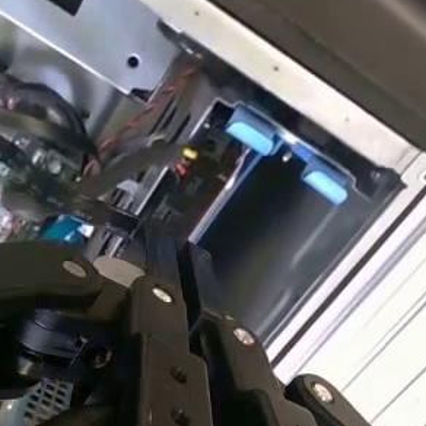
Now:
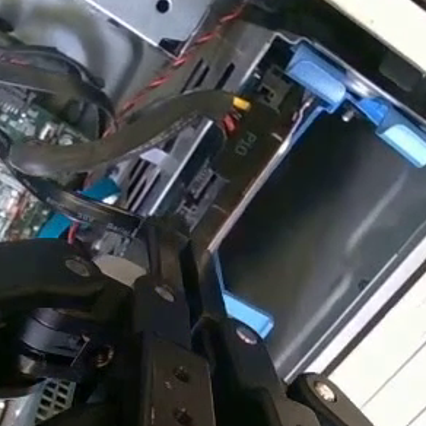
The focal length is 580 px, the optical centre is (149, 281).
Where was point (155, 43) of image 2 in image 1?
[127, 91]
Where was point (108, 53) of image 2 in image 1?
[92, 88]
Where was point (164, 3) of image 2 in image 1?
[134, 60]
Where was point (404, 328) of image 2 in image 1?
[363, 333]
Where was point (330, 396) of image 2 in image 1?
on the gripper
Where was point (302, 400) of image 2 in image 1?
on the gripper
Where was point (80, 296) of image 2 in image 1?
on the gripper
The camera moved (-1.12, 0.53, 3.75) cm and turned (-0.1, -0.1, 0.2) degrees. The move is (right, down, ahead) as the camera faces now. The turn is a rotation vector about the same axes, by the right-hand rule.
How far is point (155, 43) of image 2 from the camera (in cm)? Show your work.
Same point in image 1: (127, 91)
Lens distortion: small
Without the rotation = (127, 91) rotated by (0.1, 0.1, -0.2) degrees = (127, 90)
Shift in y = 90 - 43 = 47 px
Pixels from centre = 90 - 281 = -191 px
Depth = (focal length * move down - pixels from centre * move ahead) / shift = (580 * 0.53 - (-191) * 3.75) / 47 = (307.4 - (-716.25)) / 47 = 1023.65 / 47 = 21.8 cm
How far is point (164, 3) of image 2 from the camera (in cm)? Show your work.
Same point in image 1: (134, 60)
Lens distortion: small
Without the rotation = (134, 60) rotated by (0.1, 0.1, -0.2) degrees = (134, 59)
Shift in y = 59 - 3 = 56 px
Pixels from centre = 59 - 281 = -222 px
Depth = (focal length * move down - pixels from centre * move ahead) / shift = (580 * 0.53 - (-222) * 3.75) / 56 = (307.4 - (-832.5)) / 56 = 1139.9 / 56 = 20.4 cm
